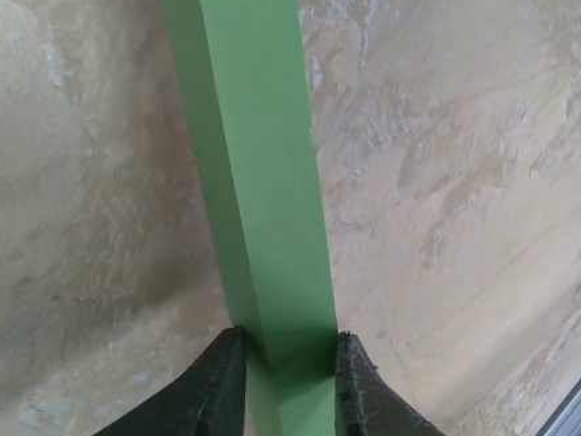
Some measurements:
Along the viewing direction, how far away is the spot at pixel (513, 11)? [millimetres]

Approximately 220 mm

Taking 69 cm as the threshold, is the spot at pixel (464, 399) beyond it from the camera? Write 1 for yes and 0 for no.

0

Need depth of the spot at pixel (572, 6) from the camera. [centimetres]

Approximately 24.7 cm

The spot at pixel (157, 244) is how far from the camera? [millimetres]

Approximately 150 mm

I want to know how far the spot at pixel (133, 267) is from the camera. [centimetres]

Approximately 14.8 cm

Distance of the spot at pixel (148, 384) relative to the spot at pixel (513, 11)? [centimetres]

Approximately 18.9 cm

